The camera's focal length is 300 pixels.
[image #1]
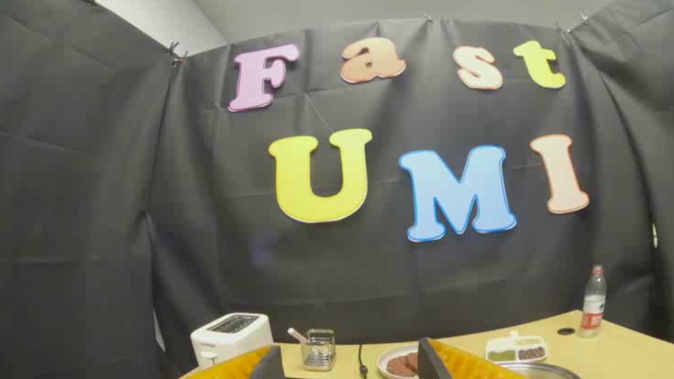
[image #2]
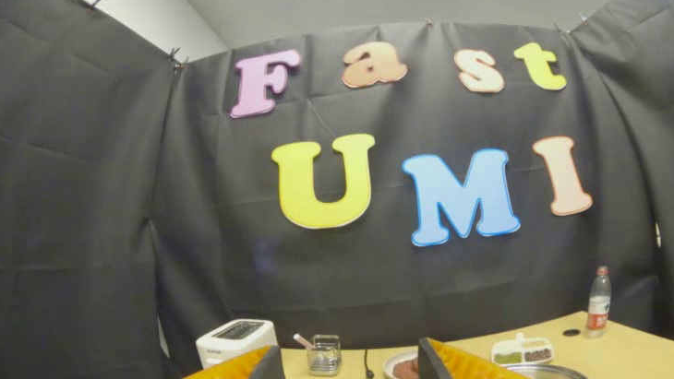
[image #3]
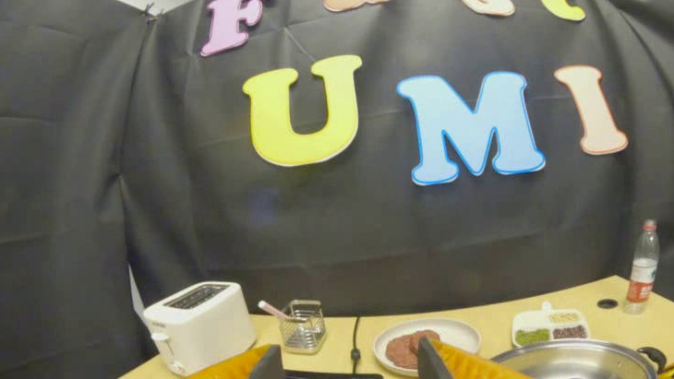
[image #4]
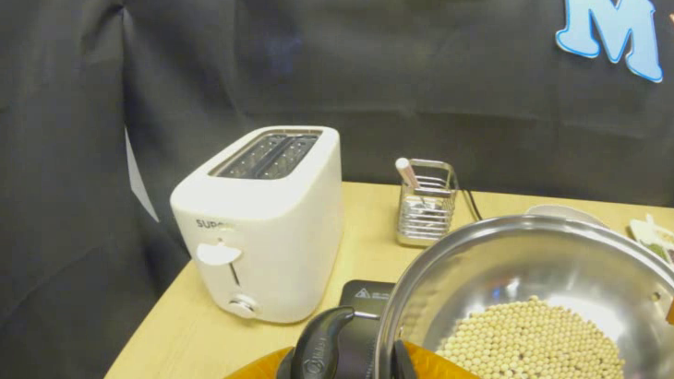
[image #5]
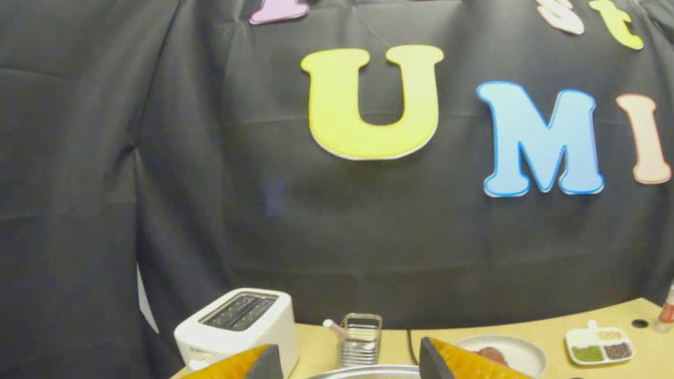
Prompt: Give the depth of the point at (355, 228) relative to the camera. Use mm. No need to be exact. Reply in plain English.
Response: About 674 millimetres.

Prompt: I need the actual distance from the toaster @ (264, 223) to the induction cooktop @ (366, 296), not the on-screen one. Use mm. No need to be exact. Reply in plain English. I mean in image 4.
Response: I'd say 136 millimetres.

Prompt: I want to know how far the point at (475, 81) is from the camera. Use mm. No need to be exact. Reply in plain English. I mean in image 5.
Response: It's about 635 millimetres away.

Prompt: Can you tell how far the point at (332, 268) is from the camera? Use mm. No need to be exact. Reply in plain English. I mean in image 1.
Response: It's about 902 millimetres away.

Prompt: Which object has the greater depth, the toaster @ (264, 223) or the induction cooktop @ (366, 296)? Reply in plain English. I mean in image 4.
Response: The induction cooktop.

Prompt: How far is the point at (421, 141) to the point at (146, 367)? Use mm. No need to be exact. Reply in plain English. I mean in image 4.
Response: It's about 612 millimetres.

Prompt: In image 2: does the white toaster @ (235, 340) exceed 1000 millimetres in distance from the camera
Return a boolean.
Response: False

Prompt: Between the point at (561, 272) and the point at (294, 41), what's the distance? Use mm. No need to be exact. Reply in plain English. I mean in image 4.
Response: Looks like 568 millimetres.

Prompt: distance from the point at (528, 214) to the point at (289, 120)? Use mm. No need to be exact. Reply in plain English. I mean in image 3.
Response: About 694 millimetres, straight-line.

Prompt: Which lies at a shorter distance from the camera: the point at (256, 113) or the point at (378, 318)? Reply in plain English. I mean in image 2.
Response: Should be the point at (378, 318).

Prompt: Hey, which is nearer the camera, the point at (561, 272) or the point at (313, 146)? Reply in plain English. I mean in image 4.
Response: Looks like the point at (561, 272).

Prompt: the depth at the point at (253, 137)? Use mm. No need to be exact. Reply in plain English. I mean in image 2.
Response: Estimated at 1039 millimetres.

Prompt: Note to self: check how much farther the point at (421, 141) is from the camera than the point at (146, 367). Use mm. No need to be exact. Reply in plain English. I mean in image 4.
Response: Approximately 347 millimetres.

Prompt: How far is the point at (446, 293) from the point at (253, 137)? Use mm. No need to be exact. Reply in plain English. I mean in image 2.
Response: Somewhere around 902 millimetres.

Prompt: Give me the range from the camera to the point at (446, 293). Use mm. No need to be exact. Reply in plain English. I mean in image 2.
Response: I'd estimate 823 millimetres.

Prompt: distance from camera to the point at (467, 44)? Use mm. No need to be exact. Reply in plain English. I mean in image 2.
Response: It's roughly 1031 millimetres from the lens.

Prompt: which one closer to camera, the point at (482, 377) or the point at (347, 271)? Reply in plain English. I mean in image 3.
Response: The point at (482, 377) sits closer.

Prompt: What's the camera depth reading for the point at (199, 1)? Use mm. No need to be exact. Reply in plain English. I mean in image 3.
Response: It's roughly 889 millimetres from the lens.

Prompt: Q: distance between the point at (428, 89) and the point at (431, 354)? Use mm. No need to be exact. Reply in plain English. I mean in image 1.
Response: Straight line: 1043 millimetres.

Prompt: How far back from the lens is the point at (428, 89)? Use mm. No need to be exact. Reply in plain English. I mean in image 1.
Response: That's 986 millimetres.

